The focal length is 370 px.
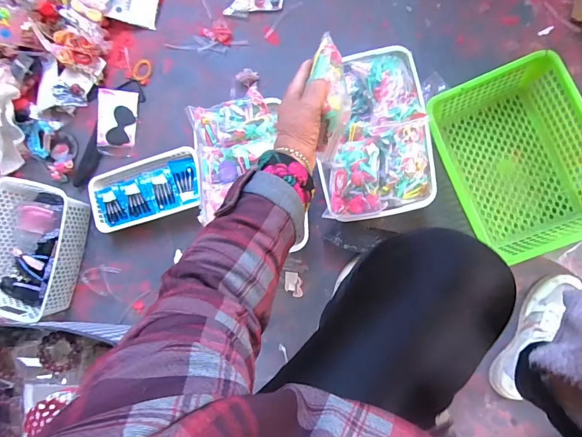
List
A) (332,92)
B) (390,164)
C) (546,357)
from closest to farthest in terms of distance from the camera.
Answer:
(546,357), (332,92), (390,164)

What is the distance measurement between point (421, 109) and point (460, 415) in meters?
0.581

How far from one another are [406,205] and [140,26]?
73.9 centimetres

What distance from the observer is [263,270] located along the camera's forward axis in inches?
14.33

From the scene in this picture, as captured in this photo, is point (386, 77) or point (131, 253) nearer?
point (386, 77)

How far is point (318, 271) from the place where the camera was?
76.4cm

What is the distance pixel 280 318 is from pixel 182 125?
0.482 meters

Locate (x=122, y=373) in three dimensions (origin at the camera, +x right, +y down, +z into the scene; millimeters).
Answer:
(-96, 89, 203)

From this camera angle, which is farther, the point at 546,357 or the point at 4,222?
the point at 4,222

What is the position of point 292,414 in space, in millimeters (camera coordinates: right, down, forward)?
(1, 121, 217)

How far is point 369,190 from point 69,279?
2.291 ft

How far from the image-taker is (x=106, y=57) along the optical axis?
88.7 cm

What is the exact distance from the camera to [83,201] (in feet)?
2.808

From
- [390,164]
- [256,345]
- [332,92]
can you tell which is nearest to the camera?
[256,345]

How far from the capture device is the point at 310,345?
0.392 m

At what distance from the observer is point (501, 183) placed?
2.347 feet

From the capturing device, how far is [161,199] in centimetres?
79.7

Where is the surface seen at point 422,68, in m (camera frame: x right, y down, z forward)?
(0.267, -0.304, 0.771)

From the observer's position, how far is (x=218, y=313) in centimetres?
29.6

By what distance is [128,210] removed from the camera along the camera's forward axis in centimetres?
81.4

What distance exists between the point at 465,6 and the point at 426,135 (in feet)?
1.084

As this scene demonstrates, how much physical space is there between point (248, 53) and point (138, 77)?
266 millimetres

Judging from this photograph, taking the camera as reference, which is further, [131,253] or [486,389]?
[131,253]
